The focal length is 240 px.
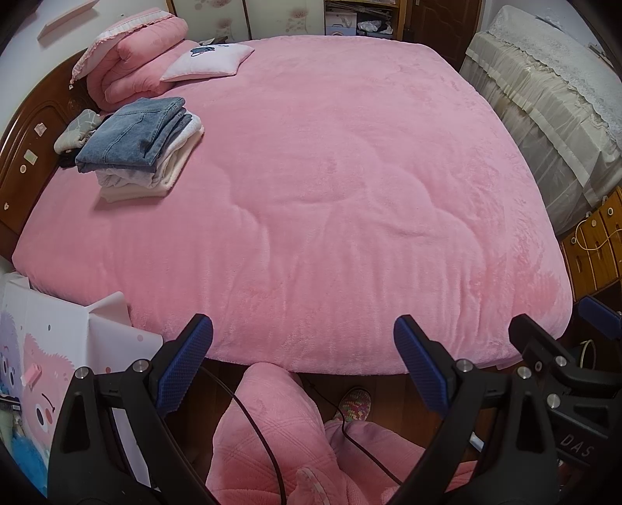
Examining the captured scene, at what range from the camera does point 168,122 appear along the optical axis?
522 millimetres

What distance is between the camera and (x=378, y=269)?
1.517 feet

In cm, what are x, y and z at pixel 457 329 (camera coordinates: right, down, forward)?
(31.3, 15.0, 40.7)

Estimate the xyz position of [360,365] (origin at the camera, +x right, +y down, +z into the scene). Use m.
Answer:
(0.103, 0.204, 0.413)

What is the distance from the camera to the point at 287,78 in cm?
84.1

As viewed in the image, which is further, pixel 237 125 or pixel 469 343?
pixel 237 125

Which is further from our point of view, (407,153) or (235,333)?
(407,153)

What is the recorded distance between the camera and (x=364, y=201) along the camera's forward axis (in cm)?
53.1

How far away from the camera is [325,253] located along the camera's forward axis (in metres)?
0.480

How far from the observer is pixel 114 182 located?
1.708ft

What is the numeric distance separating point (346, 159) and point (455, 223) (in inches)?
12.80

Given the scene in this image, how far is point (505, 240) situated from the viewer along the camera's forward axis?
47.7 cm

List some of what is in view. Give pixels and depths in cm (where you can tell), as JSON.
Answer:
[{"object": "folded clothes", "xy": [140, 146]}, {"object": "bed", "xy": [350, 194], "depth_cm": 53.9}]

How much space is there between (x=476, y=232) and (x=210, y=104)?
103.8 centimetres

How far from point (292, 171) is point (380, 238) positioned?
272 mm

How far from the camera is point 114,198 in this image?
0.568 meters

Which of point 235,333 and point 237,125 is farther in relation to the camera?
point 237,125

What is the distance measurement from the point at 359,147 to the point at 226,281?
495 millimetres
